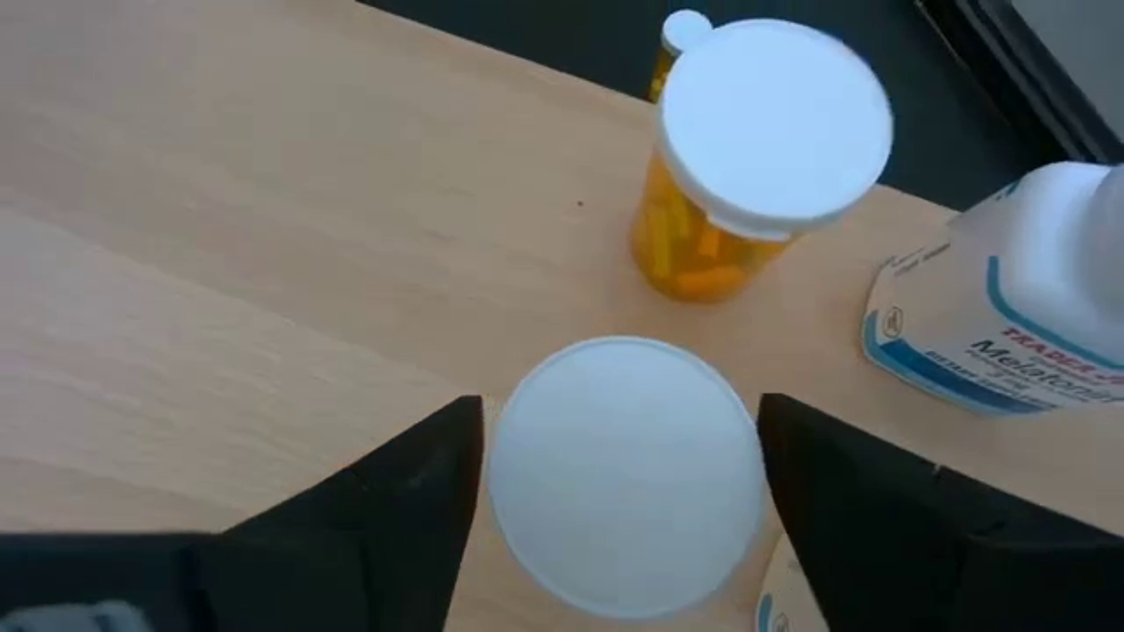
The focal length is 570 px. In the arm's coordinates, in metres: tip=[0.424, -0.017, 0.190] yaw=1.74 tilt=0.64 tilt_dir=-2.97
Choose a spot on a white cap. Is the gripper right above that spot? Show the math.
White cap: at (747, 167)
Where the gripper would land: (619, 416)
Gap right in the picture ≈ 0.024 m
Gap up in the picture ≈ 0.045 m
Picture right, in the arm's axes = (cos(yaw), sin(yaw)) = (cos(1.74), sin(1.74)) = (-0.168, 0.986)
Picture up, in the arm's axes = (-sin(yaw), cos(yaw)) = (-0.986, -0.168)
Move = gap right × picture right + gap up × picture up = 0.024 × (-0.168, 0.986) + 0.045 × (-0.986, -0.168) = (-0.048, 0.016) m
New position = tip + move = (0.424, -0.017) + (-0.048, 0.016) = (0.376, -0.001) m
Length of the move = √((-0.048)² + 0.016²) = 0.051 m
Lined up (within 0.02 m)? 0.051 ≥ 0.02, so no
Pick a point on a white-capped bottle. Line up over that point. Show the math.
White-capped bottle: at (624, 474)
Where the gripper would land: (619, 416)
Gap right in the picture ≈ -0.001 m
Gap up in the picture ≈ -0.011 m
Picture right, in the arm's axes = (cos(yaw), sin(yaw)) = (cos(1.74), sin(1.74)) = (-0.168, 0.986)
Picture up, in the arm's axes = (-sin(yaw), cos(yaw)) = (-0.986, -0.168)
Move = gap right × picture right + gap up × picture up = -0.001 × (-0.168, 0.986) + (-0.011) × (-0.986, -0.168) = (0.011, 0.001) m
New position = tip + move = (0.424, -0.017) + (0.011, 0.001) = (0.435, -0.016) m
Length of the move = √(0.011² + 0.001²) = 0.011 m
Lined up already (within 0.02 m)? 0.011 < 0.02, so yes
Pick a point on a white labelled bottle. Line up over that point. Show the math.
White labelled bottle: at (1019, 299)
Where the gripper would land: (619, 416)
Gap right in the picture ≈ 0.080 m
Gap up in the picture ≈ 0.023 m
Picture right, in the arm's axes = (cos(yaw), sin(yaw)) = (cos(1.74), sin(1.74)) = (-0.168, 0.986)
Picture up, in the arm's axes = (-sin(yaw), cos(yaw)) = (-0.986, -0.168)
Move = gap right × picture right + gap up × picture up = 0.080 × (-0.168, 0.986) + 0.023 × (-0.986, -0.168) = (-0.036, 0.075) m
New position = tip + move = (0.424, -0.017) + (-0.036, 0.075) = (0.388, 0.058) m
Length of the move = √((-0.036)² + 0.075²) = 0.083 m
Lined up already (within 0.02 m)? 0.083 ≥ 0.02, so no
